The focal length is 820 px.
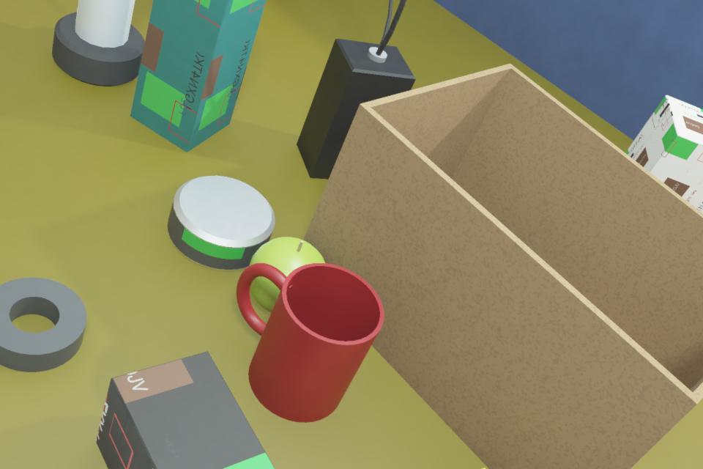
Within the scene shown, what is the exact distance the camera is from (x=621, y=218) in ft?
2.286

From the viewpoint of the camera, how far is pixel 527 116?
731 millimetres

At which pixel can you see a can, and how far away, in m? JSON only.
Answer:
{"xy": [220, 222], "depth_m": 0.659}

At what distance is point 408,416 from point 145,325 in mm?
210

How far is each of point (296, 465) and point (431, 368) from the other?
130 mm

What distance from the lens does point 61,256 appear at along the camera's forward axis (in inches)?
24.60

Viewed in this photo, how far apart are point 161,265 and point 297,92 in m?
0.321

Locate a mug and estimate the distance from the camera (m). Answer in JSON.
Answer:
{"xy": [297, 355], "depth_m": 0.545}

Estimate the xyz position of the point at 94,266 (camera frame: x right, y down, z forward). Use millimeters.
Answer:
(-197, 24, 629)

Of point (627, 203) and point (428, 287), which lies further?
point (627, 203)

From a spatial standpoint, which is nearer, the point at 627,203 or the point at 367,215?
the point at 367,215

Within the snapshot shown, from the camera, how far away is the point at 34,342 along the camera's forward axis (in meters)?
0.540

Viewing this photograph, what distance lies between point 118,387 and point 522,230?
0.425 m

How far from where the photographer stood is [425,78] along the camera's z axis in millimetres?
1024

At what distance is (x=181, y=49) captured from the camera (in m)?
0.707

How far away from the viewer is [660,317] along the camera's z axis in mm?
699

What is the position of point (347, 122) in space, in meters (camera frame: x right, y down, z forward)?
(-0.004, -0.103, 0.760)

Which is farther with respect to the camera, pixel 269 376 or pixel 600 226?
pixel 600 226

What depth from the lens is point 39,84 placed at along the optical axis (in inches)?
30.05
